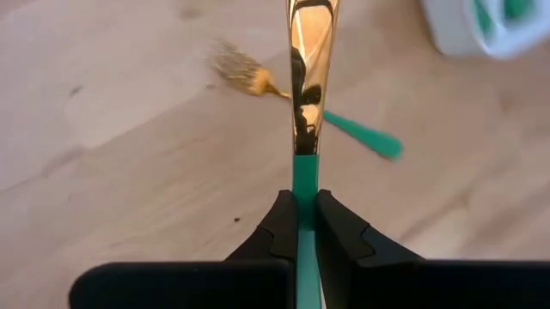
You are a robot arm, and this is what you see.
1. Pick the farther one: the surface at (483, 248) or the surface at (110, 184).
surface at (483, 248)
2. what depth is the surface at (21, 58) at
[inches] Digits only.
6.6
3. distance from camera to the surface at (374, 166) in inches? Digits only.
9.1
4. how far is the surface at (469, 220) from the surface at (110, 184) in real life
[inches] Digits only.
12.1
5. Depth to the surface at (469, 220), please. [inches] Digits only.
10.3
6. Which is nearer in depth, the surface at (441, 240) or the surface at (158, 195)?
surface at (158, 195)
